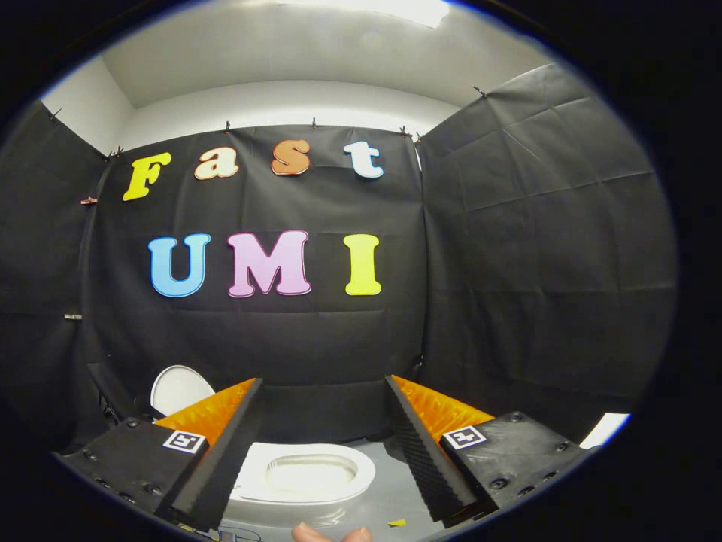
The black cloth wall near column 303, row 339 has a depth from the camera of 987 mm.
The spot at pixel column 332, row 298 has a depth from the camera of 1027 mm.
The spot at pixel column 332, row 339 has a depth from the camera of 1021 mm.
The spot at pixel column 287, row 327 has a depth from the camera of 970 mm.
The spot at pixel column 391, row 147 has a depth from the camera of 1153 mm.
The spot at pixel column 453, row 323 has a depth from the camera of 1030 mm.
